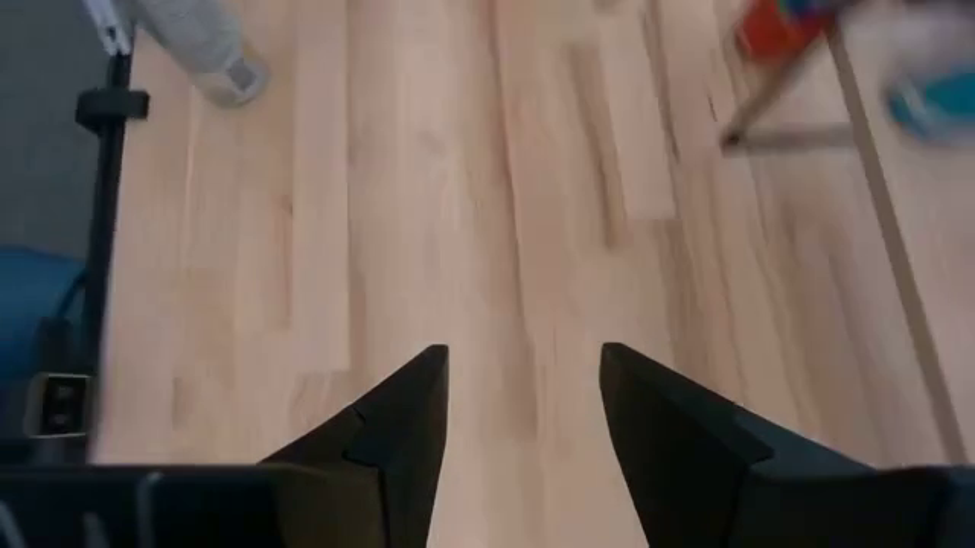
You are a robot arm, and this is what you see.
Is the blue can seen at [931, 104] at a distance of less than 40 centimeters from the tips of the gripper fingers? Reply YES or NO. YES
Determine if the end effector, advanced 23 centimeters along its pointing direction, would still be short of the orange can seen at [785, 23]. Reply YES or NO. YES
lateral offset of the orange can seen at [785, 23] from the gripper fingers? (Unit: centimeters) Maybe 23.2 centimeters right.
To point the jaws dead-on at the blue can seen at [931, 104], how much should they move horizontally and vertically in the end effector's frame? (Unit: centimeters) It's 21.6 centimeters right and 5.1 centimeters up.
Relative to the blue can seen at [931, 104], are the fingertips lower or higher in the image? The fingertips are lower in the image.
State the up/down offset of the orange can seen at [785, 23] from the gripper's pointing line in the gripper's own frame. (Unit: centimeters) Just 10.9 centimeters up.
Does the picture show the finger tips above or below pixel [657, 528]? In the picture, the finger tips are above pixel [657, 528].
